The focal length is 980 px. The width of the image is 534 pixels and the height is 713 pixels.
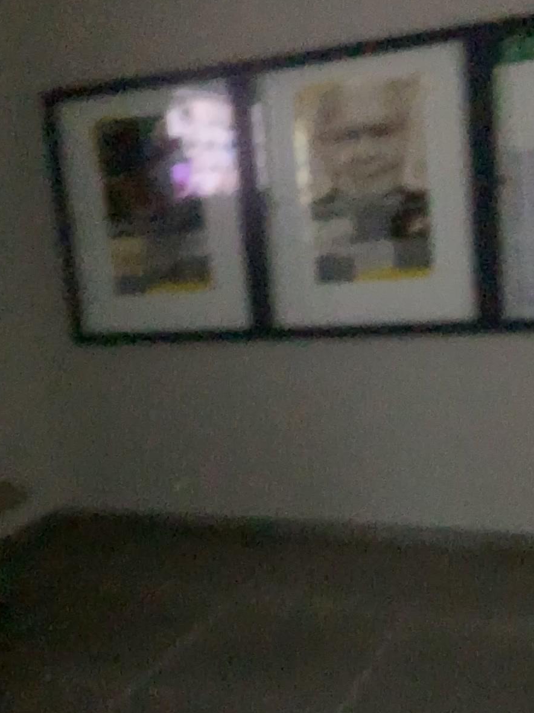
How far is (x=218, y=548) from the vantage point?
416 centimetres

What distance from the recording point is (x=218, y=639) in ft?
10.8

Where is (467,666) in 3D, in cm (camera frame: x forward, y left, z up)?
(295, -61, -94)

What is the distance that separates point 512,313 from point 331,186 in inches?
34.5

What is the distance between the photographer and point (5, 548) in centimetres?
434

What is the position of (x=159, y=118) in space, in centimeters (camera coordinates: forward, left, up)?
(414, 45, 100)

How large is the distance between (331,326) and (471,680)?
1.61 m

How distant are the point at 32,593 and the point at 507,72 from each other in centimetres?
266

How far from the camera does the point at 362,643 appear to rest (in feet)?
10.4

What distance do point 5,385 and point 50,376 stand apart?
0.22 m

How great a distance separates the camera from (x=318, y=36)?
3.81 m

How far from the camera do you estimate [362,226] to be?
12.7 feet

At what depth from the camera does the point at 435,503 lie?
13.0 feet

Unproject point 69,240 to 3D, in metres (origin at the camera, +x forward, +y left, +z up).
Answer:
(4.47, 0.90, 0.52)

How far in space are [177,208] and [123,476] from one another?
1277 mm

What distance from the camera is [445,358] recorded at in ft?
12.6

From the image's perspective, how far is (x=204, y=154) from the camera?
409cm
